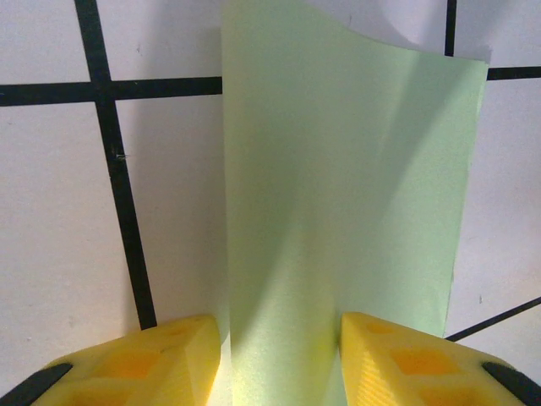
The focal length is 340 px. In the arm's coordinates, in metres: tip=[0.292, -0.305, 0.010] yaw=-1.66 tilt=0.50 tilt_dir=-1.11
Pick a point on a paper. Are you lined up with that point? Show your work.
Paper: at (338, 186)
Spot straight below the gripper: (274, 326)
Gap right in the picture ~ 0.019 m
Gap up in the picture ~ 0.039 m
Picture right, in the arm's axes = (cos(yaw), sin(yaw)) = (cos(-1.66), sin(-1.66)) = (-0.089, -0.996)
Picture up, in the arm's axes = (-sin(yaw), cos(yaw)) = (0.996, -0.089)
Move = gap right * picture right + gap up * picture up = 0.019 * (-0.089, -0.996) + 0.039 * (0.996, -0.089) = (0.037, -0.022) m
New position = tip + move = (0.292, -0.305) + (0.037, -0.022) = (0.329, -0.327) m
Distance to move = sqrt(0.037**2 + (-0.022)**2) = 0.043 m
Lined up (within 0.02 m)? 0.043 >= 0.02, so no
